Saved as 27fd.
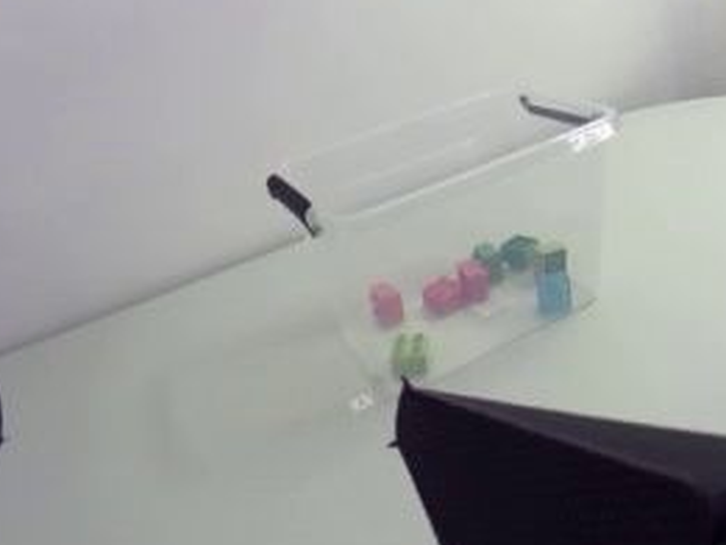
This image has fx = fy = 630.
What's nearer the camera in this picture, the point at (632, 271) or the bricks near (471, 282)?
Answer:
The bricks near (471, 282).
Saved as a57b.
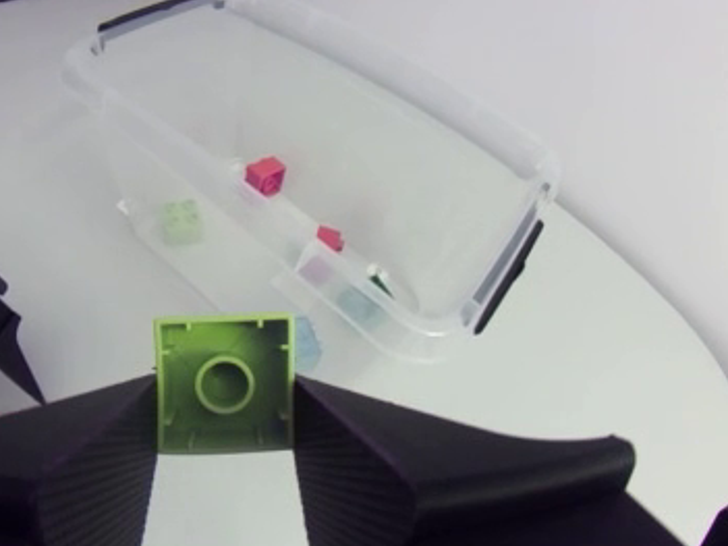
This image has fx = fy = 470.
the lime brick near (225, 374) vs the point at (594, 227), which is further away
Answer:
The point at (594, 227).
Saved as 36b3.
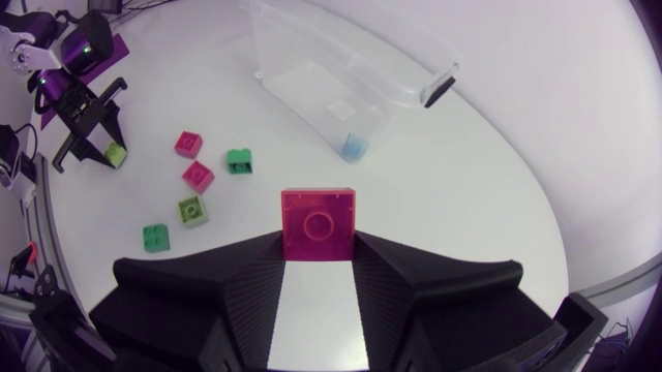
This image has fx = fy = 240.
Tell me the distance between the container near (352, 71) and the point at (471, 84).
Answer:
46.6cm.
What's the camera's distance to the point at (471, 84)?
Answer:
47.9cm.
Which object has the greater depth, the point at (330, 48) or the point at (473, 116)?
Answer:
The point at (473, 116).
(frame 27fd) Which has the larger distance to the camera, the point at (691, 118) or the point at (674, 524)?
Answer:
The point at (691, 118).
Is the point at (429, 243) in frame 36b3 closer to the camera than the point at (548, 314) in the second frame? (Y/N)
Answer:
Y.
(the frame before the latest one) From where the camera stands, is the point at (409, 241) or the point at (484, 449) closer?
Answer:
The point at (484, 449).
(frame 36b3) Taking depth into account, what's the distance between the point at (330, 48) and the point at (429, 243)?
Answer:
29.0cm.
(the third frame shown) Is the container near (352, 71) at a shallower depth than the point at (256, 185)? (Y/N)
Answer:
Y.
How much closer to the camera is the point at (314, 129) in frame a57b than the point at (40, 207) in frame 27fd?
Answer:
33.8cm.
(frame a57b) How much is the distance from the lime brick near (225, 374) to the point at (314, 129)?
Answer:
31.3cm.
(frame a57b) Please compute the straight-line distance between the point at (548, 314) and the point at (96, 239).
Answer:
43.2cm.
